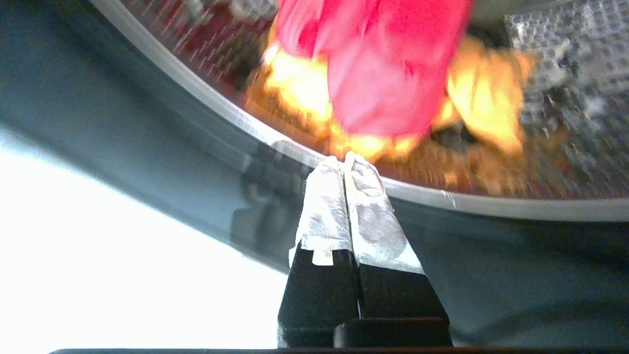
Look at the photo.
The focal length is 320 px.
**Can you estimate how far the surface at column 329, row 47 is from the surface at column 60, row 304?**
The distance is about 23.5 inches.

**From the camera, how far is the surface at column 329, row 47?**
11.4 inches.

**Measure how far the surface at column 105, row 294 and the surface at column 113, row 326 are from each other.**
Roughly 2.2 inches in a straight line.

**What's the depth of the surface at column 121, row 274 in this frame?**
21.7 inches from the camera.

